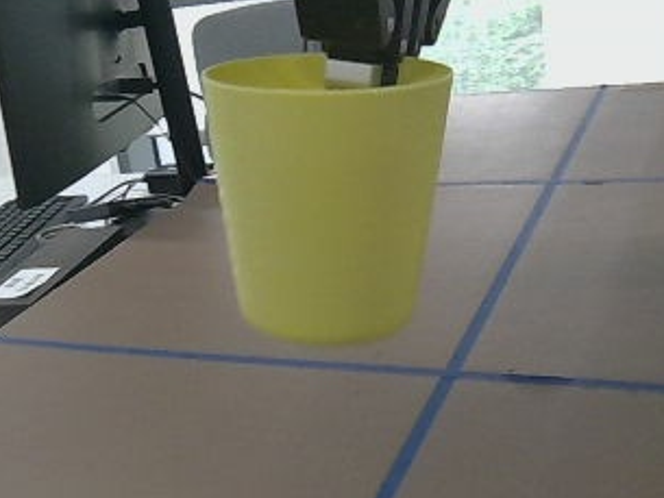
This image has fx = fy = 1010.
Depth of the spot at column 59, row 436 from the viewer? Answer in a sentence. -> The camera sees the spot at column 59, row 436 at a depth of 654 mm.
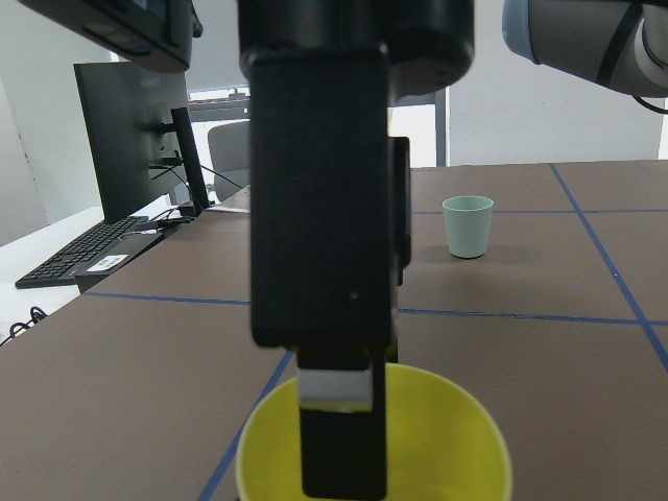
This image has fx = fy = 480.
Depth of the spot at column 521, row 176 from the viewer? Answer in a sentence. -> The camera sees the spot at column 521, row 176 at a depth of 1156 mm.
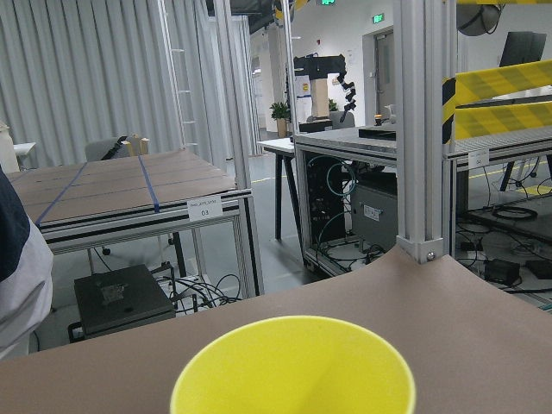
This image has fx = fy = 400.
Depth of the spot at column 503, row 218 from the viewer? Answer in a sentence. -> The camera sees the spot at column 503, row 218 at a depth of 2565 mm.
